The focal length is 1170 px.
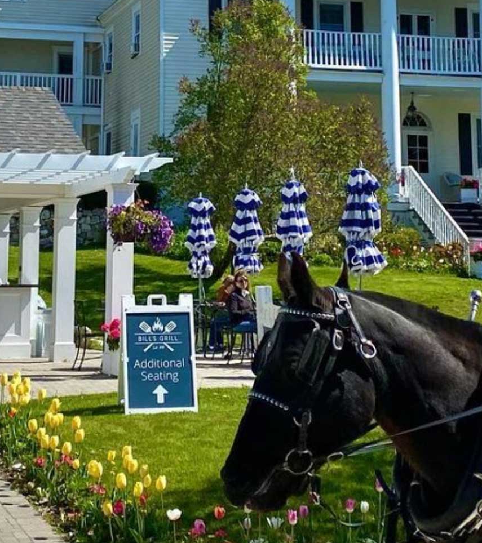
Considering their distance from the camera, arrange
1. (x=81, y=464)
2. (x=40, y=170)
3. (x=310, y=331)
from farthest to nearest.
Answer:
(x=40, y=170), (x=81, y=464), (x=310, y=331)

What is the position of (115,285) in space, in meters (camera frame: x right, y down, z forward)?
(-2.11, 0.24, 19.63)

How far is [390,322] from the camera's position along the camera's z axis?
3765 mm

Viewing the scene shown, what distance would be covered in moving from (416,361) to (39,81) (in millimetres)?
36310

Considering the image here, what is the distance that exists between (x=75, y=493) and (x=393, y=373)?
21.3 feet

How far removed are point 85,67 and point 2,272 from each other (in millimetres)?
18508

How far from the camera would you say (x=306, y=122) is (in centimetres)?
2652

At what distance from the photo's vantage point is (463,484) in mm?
3547

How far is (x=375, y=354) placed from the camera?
3693 mm

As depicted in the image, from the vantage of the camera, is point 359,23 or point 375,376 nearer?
point 375,376

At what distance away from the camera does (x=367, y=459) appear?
1074 centimetres

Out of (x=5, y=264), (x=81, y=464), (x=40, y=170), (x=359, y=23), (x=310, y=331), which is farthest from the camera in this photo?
(x=359, y=23)

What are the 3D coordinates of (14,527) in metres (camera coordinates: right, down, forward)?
(-1.86, 2.11, 9.47)

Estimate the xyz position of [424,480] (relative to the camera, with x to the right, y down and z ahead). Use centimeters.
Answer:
(58, 67, 374)

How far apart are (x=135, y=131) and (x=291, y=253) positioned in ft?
110

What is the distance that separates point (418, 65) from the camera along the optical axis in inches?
1354

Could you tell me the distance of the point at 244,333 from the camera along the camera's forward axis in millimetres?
19915

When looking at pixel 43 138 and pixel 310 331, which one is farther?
pixel 43 138

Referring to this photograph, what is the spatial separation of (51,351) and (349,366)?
1789 centimetres

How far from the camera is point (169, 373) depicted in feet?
45.4

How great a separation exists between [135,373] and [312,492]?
1014cm

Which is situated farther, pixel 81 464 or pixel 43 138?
pixel 43 138

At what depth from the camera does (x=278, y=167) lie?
26156mm
